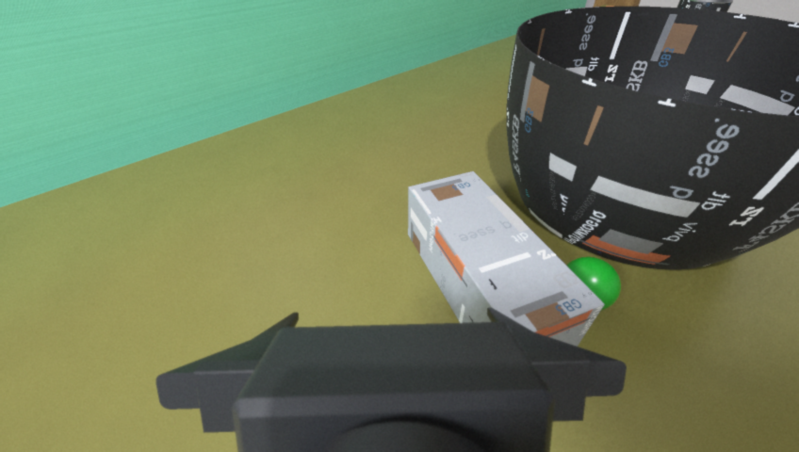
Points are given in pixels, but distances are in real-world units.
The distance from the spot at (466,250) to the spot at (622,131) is 11.4 cm.
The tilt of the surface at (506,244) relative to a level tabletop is 0°.
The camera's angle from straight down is 48°.
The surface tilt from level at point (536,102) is 87°.
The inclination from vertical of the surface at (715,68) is 6°.
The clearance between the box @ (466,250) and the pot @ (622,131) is 3.9 cm.
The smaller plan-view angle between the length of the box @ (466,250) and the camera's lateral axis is 69°.
